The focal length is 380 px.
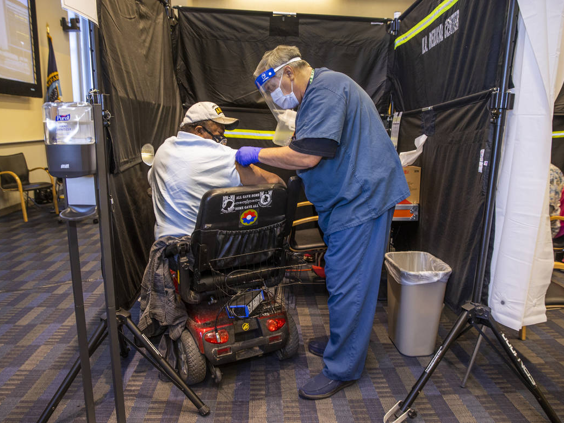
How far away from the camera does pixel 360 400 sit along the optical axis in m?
1.60

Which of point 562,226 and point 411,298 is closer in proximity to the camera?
point 411,298

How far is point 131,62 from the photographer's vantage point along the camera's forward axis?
1913mm

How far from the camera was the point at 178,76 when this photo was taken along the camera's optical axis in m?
2.78

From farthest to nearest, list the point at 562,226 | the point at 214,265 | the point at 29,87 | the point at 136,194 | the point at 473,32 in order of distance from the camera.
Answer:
the point at 29,87 → the point at 562,226 → the point at 136,194 → the point at 473,32 → the point at 214,265

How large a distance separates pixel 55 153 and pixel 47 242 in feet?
10.7

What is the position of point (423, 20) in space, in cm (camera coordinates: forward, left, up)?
(232, -86, 116)

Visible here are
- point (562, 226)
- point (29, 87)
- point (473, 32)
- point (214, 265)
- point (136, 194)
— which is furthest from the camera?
point (29, 87)

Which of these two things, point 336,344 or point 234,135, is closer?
point 336,344

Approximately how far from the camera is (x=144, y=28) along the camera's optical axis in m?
2.13

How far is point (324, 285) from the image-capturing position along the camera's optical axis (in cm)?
274

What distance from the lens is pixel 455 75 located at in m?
1.94

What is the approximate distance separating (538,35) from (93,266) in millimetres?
3183

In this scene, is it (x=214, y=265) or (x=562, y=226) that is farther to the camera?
(x=562, y=226)

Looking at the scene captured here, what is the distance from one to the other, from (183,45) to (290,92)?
1.57 meters

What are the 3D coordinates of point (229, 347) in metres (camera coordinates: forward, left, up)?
(1.62, 0.23, -0.59)

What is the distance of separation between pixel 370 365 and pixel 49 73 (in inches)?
217

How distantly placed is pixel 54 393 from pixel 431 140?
230 centimetres

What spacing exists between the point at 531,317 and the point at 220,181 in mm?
1388

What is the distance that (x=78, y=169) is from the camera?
94 centimetres

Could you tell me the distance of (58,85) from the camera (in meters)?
5.06

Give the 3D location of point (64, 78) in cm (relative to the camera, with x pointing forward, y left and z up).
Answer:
(550, 323, 198)

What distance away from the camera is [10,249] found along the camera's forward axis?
3409 mm
